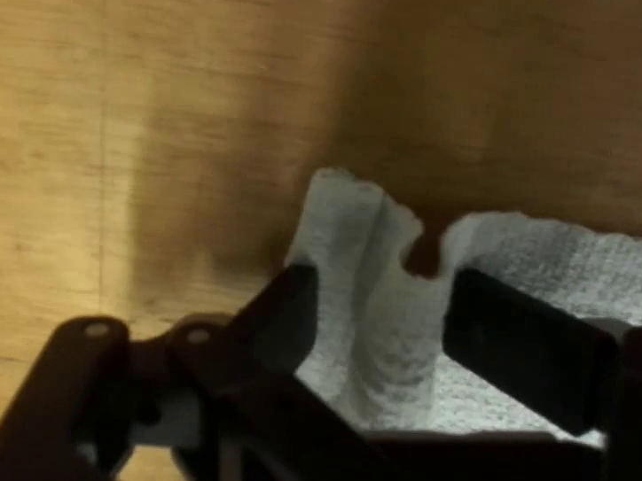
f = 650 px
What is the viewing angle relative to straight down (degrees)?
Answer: 26
